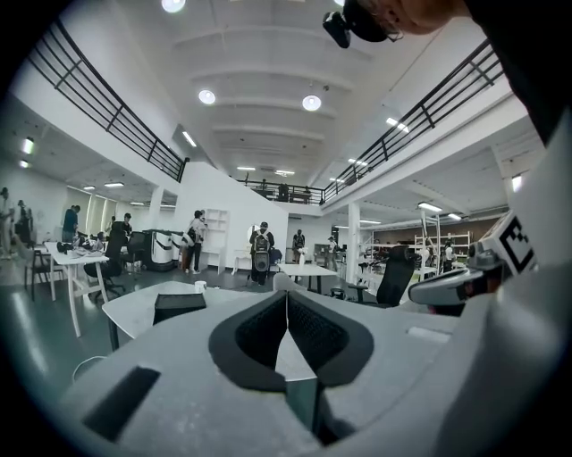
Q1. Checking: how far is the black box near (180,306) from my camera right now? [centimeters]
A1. 47.6

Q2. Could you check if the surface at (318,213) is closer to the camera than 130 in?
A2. no

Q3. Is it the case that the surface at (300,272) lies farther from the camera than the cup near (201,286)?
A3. yes

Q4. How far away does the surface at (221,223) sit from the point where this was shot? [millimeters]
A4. 4002

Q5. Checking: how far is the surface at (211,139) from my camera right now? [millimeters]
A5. 5618

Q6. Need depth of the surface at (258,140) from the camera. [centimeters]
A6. 620.5

